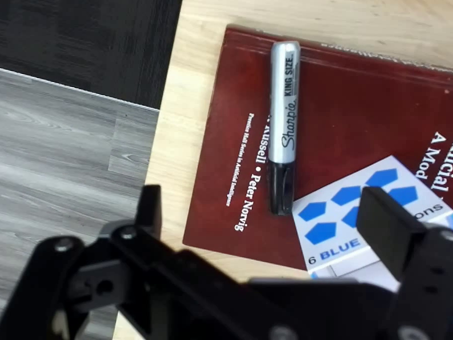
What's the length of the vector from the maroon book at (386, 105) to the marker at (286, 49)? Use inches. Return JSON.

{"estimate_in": 3.7}

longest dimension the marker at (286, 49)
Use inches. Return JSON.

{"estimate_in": 5.4}

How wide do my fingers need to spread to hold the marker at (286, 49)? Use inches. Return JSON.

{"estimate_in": 0.8}

